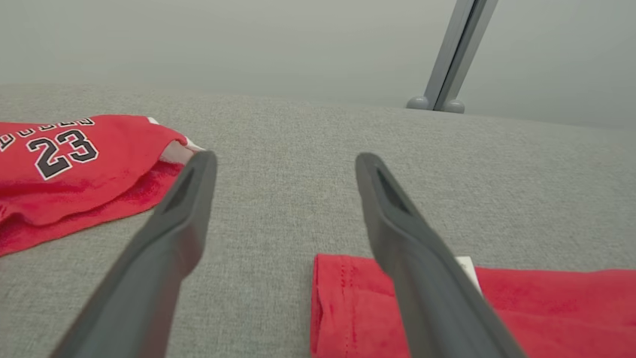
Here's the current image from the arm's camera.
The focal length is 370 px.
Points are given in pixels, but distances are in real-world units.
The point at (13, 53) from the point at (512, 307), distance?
approximately 828 mm
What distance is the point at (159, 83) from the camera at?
approximately 659 mm
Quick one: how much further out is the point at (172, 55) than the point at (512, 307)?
approximately 422 mm
